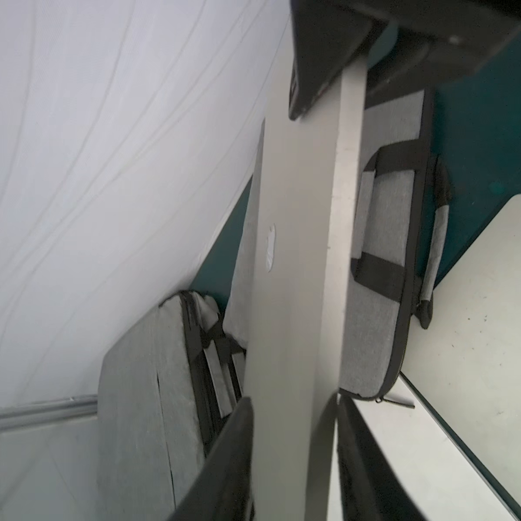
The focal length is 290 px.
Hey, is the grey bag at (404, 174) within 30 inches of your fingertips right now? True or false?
true
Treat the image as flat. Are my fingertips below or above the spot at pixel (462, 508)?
above
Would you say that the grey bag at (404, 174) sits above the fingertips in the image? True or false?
true
